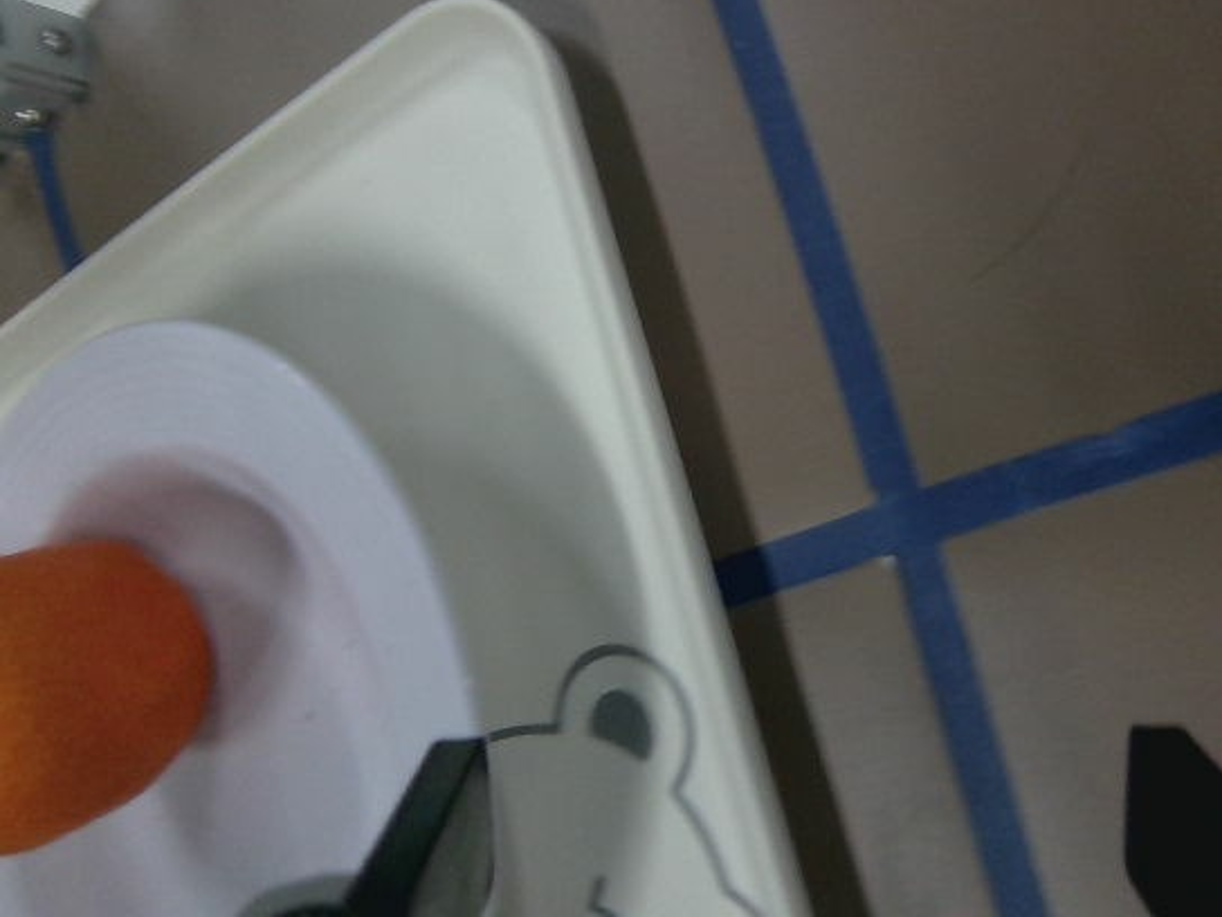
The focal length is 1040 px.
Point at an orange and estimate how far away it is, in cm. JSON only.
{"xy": [106, 664], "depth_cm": 24.5}
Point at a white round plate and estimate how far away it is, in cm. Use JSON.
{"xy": [176, 439], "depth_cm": 25.5}
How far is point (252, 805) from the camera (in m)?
0.265
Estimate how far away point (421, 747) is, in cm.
21.8
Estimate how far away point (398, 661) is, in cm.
22.1
